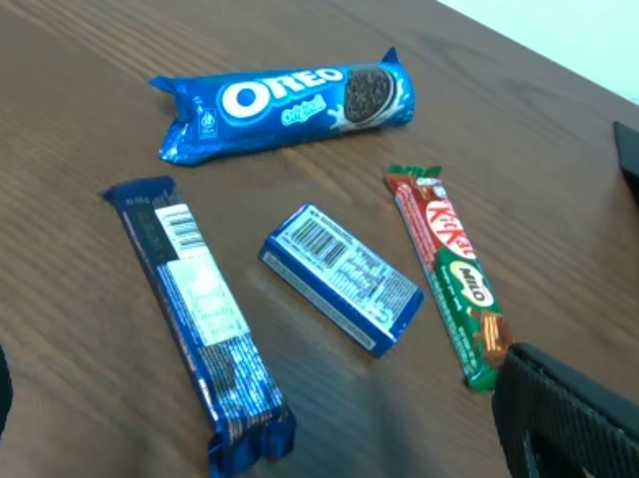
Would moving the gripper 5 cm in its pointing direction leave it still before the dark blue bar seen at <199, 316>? yes
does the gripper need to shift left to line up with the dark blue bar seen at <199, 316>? yes
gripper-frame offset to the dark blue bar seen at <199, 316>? left: 2.1 cm; down: 7.6 cm; forward: 10.6 cm
